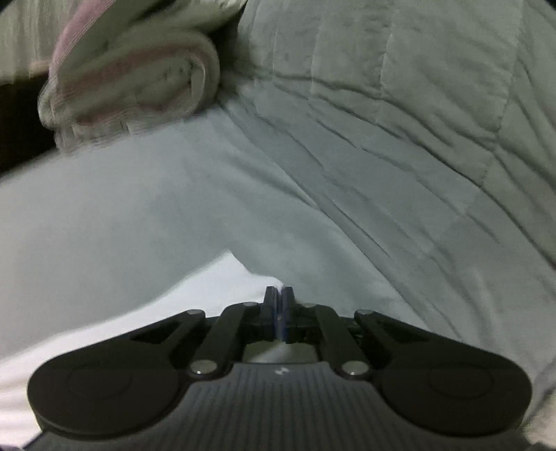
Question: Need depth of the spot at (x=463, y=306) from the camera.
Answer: The camera is 0.134 m from the spot at (x=463, y=306).

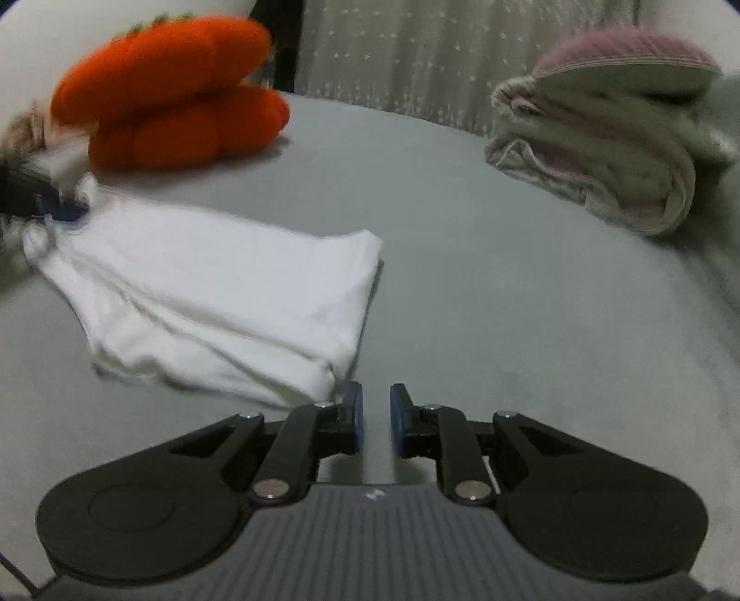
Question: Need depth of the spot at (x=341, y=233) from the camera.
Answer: The camera is 0.313 m from the spot at (x=341, y=233).

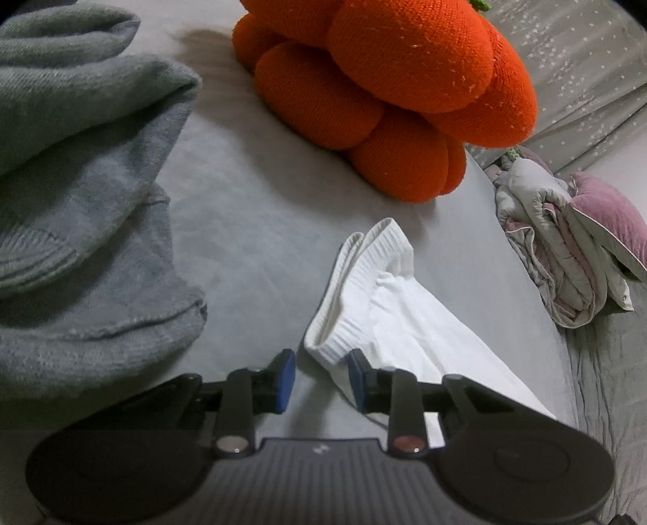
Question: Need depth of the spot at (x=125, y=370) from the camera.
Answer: The camera is 0.072 m from the spot at (x=125, y=370).

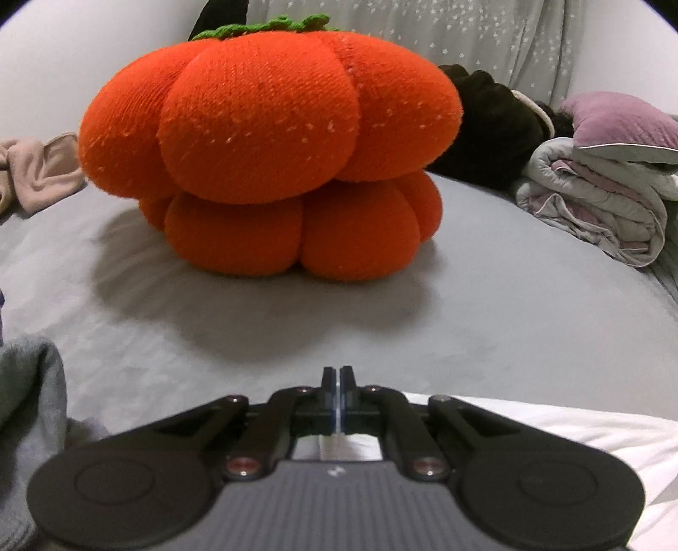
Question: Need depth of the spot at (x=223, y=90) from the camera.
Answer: The camera is 0.125 m from the spot at (x=223, y=90).

